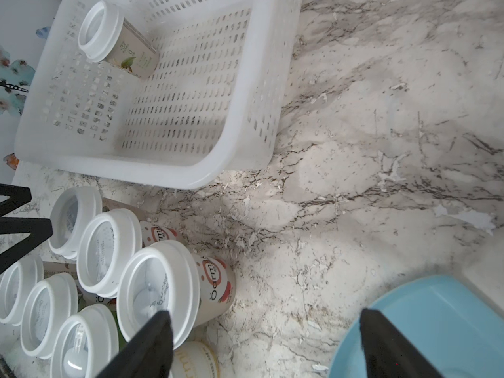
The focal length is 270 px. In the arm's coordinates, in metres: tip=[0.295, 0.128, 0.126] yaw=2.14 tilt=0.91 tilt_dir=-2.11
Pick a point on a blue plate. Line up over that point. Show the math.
Blue plate: at (491, 364)
Going straight down, the gripper lands at: (343, 300)
Error right in the image ≈ 0.079 m
Error up in the image ≈ -0.027 m
Image right, in the arm's axes = (cos(yaw), sin(yaw)) = (cos(2.14), sin(2.14)) = (-0.539, 0.842)
Image up, in the arm's axes = (-sin(yaw), cos(yaw)) = (-0.842, -0.539)
Move = error right × image right + error up × image up = 0.079 × (-0.539, 0.842) + (-0.027) × (-0.842, -0.539) = (-0.020, 0.081) m
New position = tip + move = (0.295, 0.128) + (-0.020, 0.081) = (0.275, 0.209) m
Distance to move = √((-0.020)² + 0.081²) = 0.083 m
Lined up before the move (within 0.02 m)? 0.083 ≥ 0.02, so no
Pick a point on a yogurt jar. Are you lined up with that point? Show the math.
Yogurt jar: at (111, 42)
Going straight down, the gripper lands at: (343, 300)
Error right in the image ≈ -0.235 m
Error up in the image ≈ 0.262 m
Image right, in the arm's axes = (cos(yaw), sin(yaw)) = (cos(2.14), sin(2.14)) = (-0.539, 0.842)
Image up, in the arm's axes = (-sin(yaw), cos(yaw)) = (-0.842, -0.539)
Move = error right × image right + error up × image up = -0.235 × (-0.539, 0.842) + 0.262 × (-0.842, -0.539) = (-0.094, -0.339) m
New position = tip + move = (0.295, 0.128) + (-0.094, -0.339) = (0.201, -0.211) m
Distance to move = √((-0.094)² + (-0.339)²) = 0.352 m
Lined up (within 0.02 m)? 0.352 ≥ 0.02, so no
